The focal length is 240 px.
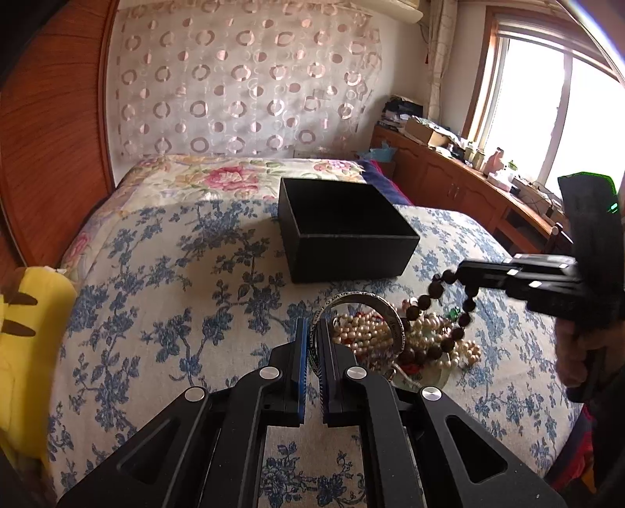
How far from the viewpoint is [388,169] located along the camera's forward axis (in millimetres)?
1834

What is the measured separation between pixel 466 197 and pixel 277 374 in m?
1.617

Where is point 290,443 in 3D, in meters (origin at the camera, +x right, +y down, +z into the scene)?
(-0.014, 0.116, 0.126)

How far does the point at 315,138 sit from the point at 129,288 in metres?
2.132

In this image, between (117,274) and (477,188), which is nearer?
(117,274)

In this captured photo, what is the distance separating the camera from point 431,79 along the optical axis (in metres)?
1.471

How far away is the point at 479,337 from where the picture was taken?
0.213 m

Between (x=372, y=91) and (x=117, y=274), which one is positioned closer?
(x=117, y=274)

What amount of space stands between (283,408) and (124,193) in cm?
110.7

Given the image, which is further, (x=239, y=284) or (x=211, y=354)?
(x=239, y=284)

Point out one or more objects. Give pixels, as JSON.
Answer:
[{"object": "silver bangle", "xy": [362, 308]}]

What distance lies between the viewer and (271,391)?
0.240 feet

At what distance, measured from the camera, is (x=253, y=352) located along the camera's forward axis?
0.569 ft

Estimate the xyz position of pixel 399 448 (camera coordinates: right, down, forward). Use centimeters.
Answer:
(2.2, 4.6, 4.4)

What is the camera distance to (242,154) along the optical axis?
6.193 feet

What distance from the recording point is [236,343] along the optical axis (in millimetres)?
176

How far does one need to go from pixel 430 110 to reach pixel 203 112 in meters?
1.952

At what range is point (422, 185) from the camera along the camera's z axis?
1618 mm
